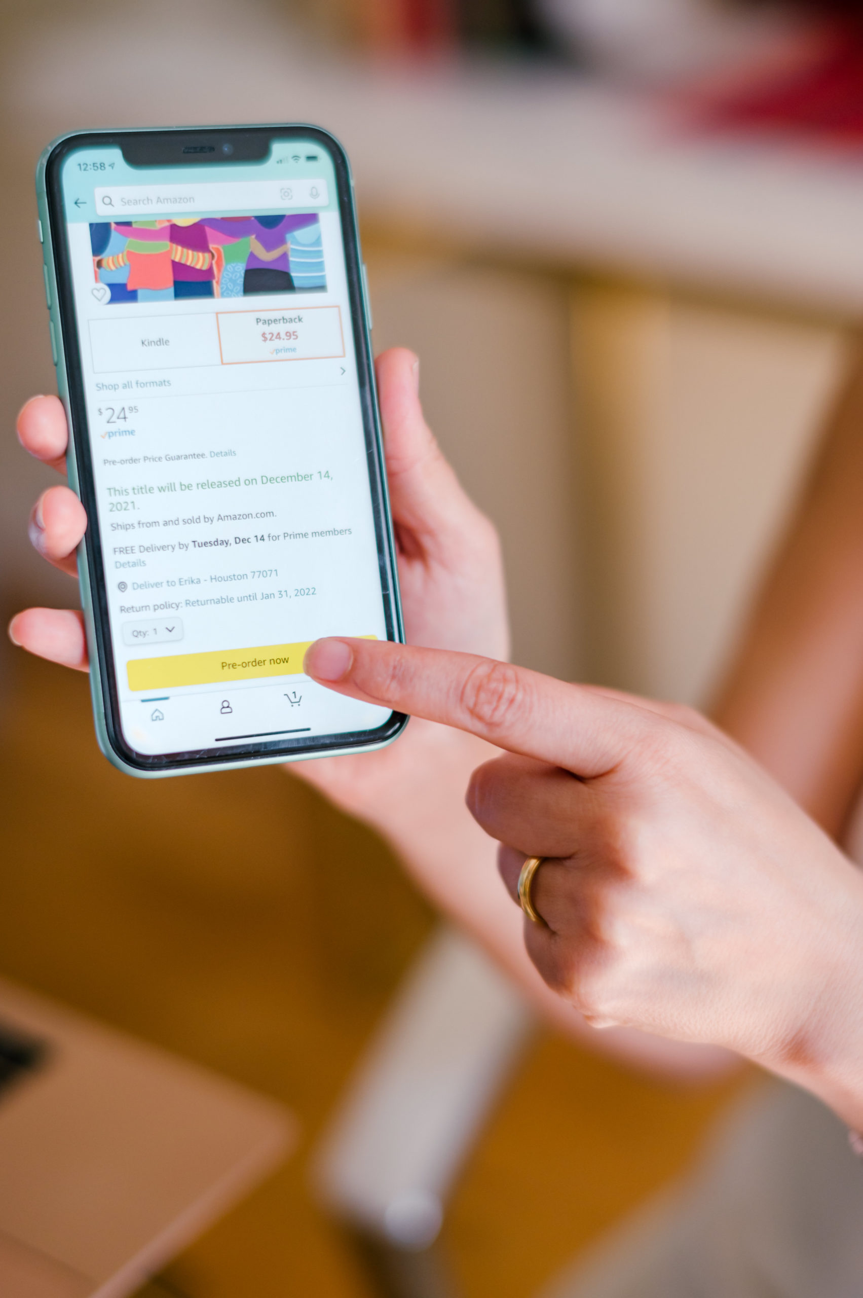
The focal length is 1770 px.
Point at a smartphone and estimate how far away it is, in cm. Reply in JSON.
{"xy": [218, 436], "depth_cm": 40.5}
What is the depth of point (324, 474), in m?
0.41
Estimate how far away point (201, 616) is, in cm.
40.3
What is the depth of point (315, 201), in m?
0.42
